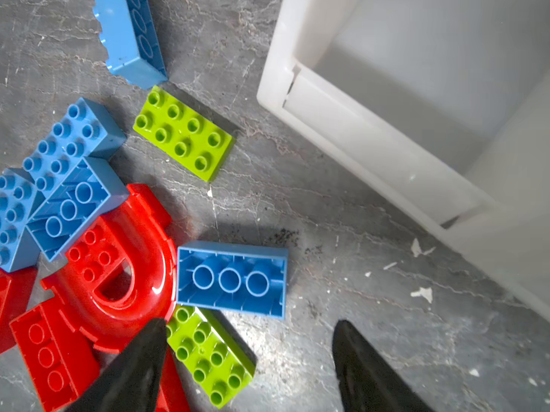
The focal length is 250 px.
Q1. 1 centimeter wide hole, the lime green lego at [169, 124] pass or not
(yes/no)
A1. No

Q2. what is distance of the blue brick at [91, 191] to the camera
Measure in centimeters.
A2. About 16.1 centimeters

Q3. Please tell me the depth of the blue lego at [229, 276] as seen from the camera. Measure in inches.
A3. About 5.8 inches

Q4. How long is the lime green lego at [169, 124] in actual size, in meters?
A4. About 0.064 meters

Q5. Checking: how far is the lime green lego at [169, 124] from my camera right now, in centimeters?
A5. About 16.3 centimeters

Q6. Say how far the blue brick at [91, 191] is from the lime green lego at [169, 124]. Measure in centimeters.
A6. About 6.3 centimeters

